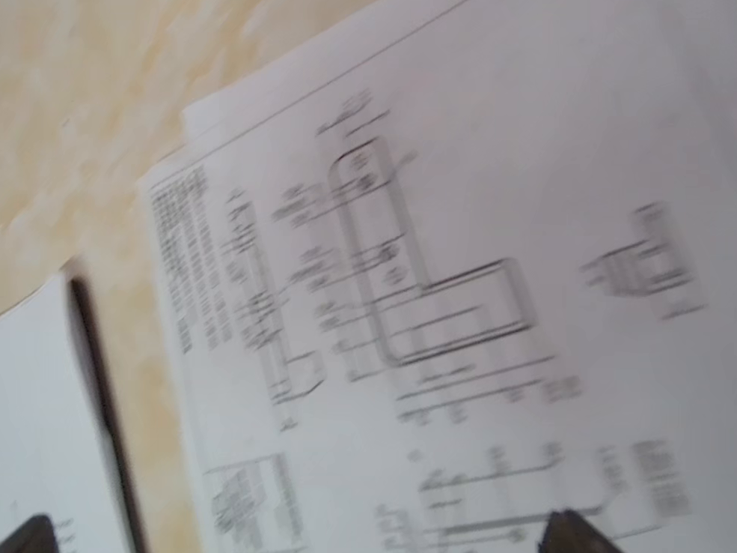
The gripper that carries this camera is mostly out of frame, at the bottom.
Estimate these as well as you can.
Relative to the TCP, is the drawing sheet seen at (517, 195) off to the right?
Yes.

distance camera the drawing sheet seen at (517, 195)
~0.153 m.

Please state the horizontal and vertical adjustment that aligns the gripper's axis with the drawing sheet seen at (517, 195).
0.069 m to the right / 0.034 m up.

